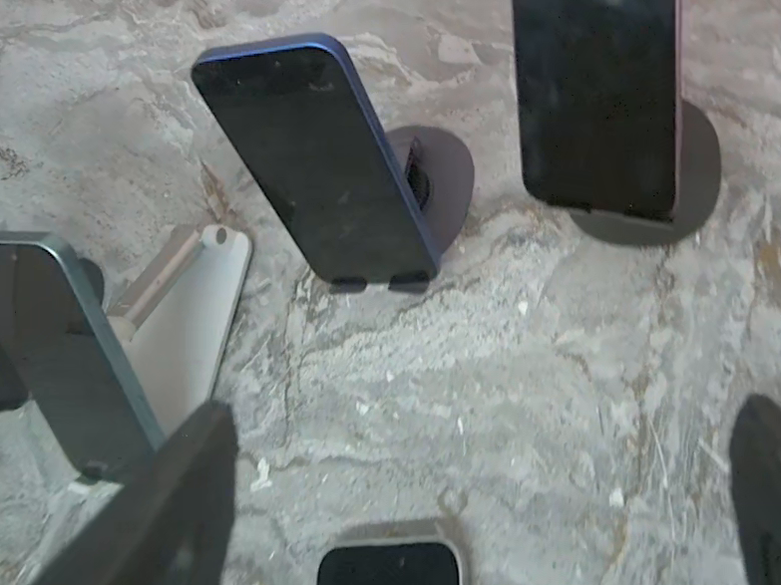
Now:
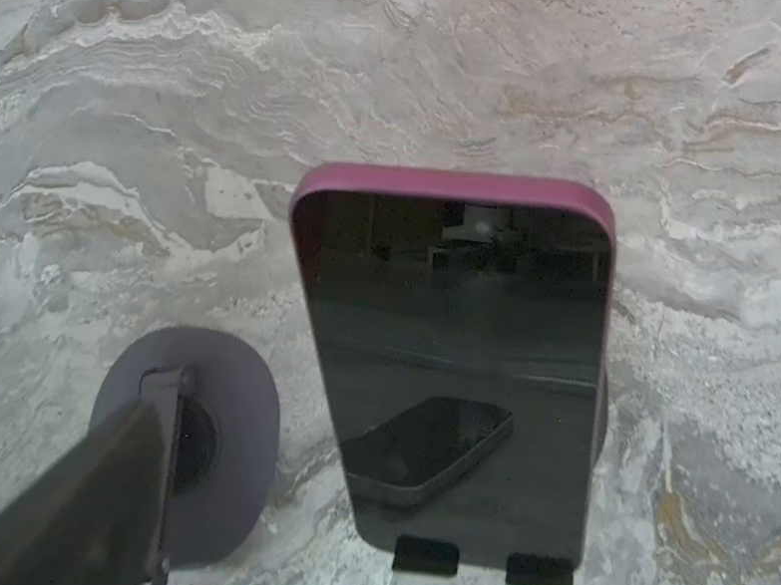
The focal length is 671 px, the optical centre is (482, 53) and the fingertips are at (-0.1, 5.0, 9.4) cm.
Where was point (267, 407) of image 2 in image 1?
[466, 174]
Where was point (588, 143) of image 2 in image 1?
[716, 12]
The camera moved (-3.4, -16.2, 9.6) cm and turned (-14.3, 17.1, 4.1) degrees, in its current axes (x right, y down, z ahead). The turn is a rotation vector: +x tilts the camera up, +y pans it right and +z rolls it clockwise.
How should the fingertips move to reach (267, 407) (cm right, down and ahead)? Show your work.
Match in image 1: (466, 174)
Lens distortion: small
With the camera's turn undone = (466, 174) rotated by (14.3, -17.1, -4.1) degrees = (262, 14)
Disparity in y = 14 - 407 = -393 px
Pixels from centre = 14 - 53 = -39 px
Depth = (focal length × move down - pixels from centre × move ahead) / disparity = (671 × (-16.2) - (-39) × 9.6) / (-393) = (-10870.2 - (-374.4)) / (-393) = -10495.8 / (-393) = 26.7 cm
Right of the camera ≈ -8.5 cm
Down from the camera ≈ 13.2 cm
From the fingertips = (right, down, depth) - fingertips = (-8.5, 13.2, 26.7) - (-0.1, 5.0, 9.4) = (-8.4, 8.2, 17.3) cm
Would the fingertips close on that exact spot? no
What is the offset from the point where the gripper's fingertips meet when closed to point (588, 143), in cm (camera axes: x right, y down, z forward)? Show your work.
Match in image 1: (716, 12)
Lens distortion: small
With the camera's turn undone = (716, 12) rotated by (14.3, -17.1, -4.1) degrees = (503, -166)
Disparity in y = -166 - 143 = -309 px
Pixels from centre = -166 - 53 = -219 px
Depth = (focal length × move down - pixels from centre × move ahead) / disparity = (671 × (-16.2) - (-219) × 9.6) / (-309) = (-10870.2 - (-2102.4)) / (-309) = -8767.8 / (-309) = 28.4 cm
Right of the camera ≈ 4.6 cm
Down from the camera ≈ 3.6 cm
From the fingertips = (right, down, depth) - fingertips = (4.6, 3.6, 28.4) - (-0.1, 5.0, 9.4) = (4.7, -1.4, 19.0) cm
Would the fingertips close on that exact spot? no
